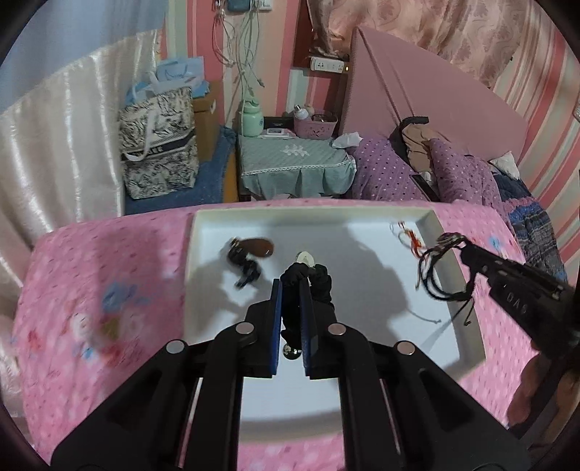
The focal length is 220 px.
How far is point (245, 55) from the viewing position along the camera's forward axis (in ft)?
2.296

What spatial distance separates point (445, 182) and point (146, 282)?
3.234ft

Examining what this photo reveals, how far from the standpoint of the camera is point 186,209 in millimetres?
278

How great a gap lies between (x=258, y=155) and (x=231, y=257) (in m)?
0.707

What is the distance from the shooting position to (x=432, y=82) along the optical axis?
2.493 ft

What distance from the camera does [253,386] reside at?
0.564 ft

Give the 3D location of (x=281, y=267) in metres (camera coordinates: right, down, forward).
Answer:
(-0.009, 0.040, 0.247)

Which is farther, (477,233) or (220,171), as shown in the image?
(220,171)

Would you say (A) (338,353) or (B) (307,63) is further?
(B) (307,63)

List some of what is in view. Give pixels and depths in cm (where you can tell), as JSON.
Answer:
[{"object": "green-covered nightstand", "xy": [294, 167], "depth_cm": 82.7}, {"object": "brown-and-black pendant", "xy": [252, 250], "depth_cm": 24.5}, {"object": "white tray", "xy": [203, 225], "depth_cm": 25.3}, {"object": "patterned tote bag", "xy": [156, 141], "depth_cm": 51.4}, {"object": "black beaded bracelet", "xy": [319, 281]}]

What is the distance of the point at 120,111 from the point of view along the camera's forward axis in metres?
0.407

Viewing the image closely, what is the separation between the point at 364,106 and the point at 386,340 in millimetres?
940

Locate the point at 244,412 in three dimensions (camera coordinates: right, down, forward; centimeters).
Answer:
(-4.3, 16.9, 15.5)

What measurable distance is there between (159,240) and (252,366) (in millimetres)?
235

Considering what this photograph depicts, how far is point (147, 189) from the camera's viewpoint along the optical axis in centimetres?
62.0

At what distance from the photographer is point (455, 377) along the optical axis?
0.580 feet

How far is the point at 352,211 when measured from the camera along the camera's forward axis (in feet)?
0.892

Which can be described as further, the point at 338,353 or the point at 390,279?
the point at 390,279
